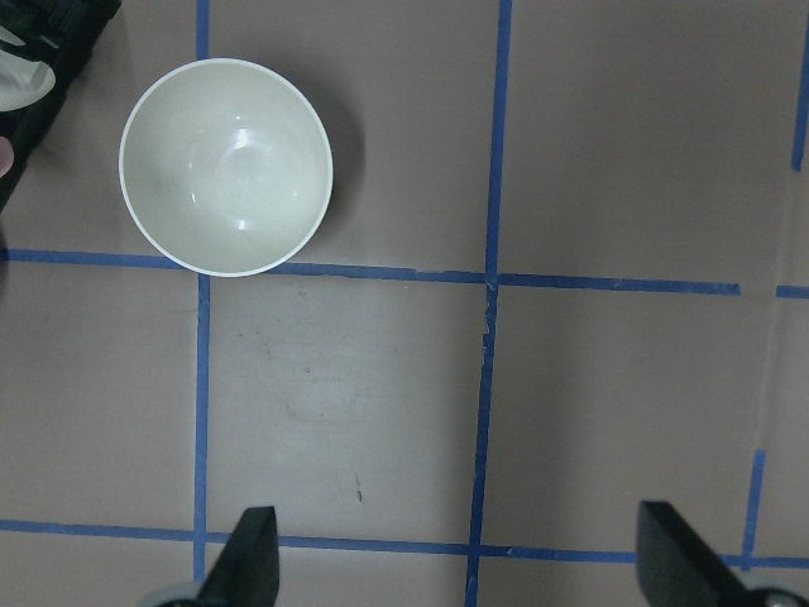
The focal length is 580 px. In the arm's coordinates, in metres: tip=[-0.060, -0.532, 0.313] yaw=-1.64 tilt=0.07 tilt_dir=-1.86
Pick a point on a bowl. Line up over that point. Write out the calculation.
Bowl: at (225, 170)
Where the gripper would land: (397, 328)
Offset right in the image ≈ -0.133 m
Offset up in the image ≈ 0.128 m
Image right, in the arm's axes = (cos(yaw), sin(yaw)) = (cos(-1.64), sin(-1.64)) = (-0.069, -0.998)
Image up, in the arm's axes = (-sin(yaw), cos(yaw)) = (0.998, -0.069)
Move = offset right × image right + offset up × image up = -0.133 × (-0.069, -0.998) + 0.128 × (0.998, -0.069) = (0.137, 0.124) m
Target = tip + move = (-0.060, -0.532) + (0.137, 0.124) = (0.077, -0.408) m
Distance to move = √(0.137² + 0.124²) = 0.185 m
Lined up to begin with (within 0.02 m)? 0.185 ≥ 0.02, so no
